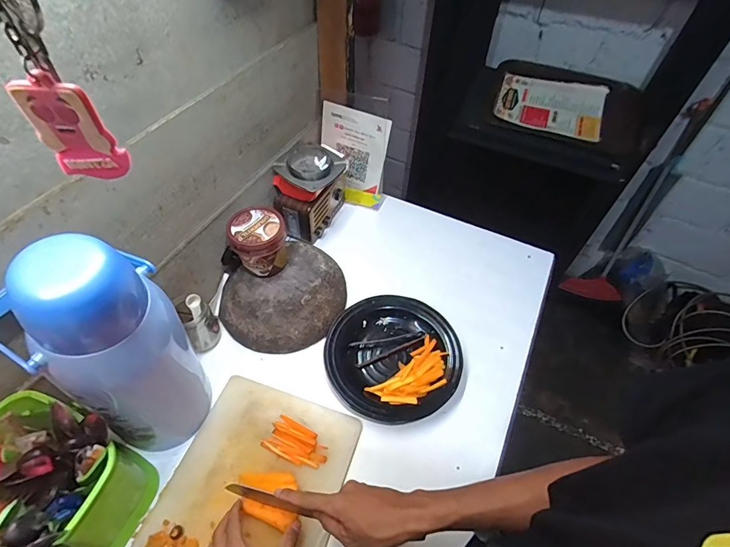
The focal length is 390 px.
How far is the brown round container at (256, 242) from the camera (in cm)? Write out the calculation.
Opposite edges: (258, 207), (258, 276)
Actual span ≈ 12.2 cm
Span in pixels = 276 − 207 = 69 px
Depth = focal length × actual span ÷ span in pixels = 390 × 12.2 ÷ 69 = 69.0 cm
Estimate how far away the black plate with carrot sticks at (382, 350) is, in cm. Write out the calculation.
Opposite edges: (323, 359), (463, 359)
Actual span ≈ 24.0 cm
Span in pixels = 463 − 323 = 140 px
Depth = focal length × actual span ÷ span in pixels = 390 × 24.0 ÷ 140 = 66.9 cm
